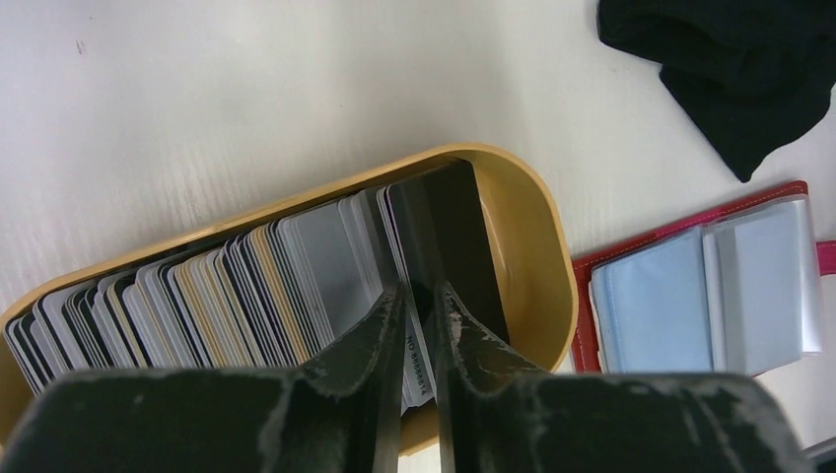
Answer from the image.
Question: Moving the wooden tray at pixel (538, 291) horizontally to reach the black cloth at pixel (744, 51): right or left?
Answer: right

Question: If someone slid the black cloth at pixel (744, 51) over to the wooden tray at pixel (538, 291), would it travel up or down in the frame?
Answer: down

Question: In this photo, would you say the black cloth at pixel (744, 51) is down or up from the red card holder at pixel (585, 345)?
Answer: up

